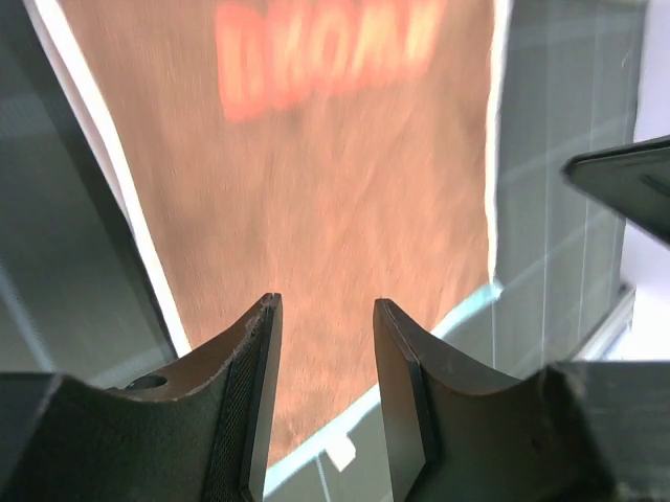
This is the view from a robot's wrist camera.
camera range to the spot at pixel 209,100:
17.3 cm
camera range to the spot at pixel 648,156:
21.6 cm
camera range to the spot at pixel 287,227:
21.0 cm
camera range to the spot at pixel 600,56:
42.7 cm
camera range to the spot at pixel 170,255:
17.6 cm
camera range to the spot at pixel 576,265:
49.8 cm
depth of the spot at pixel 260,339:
10.8 cm
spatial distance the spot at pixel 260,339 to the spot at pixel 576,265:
50.1 cm
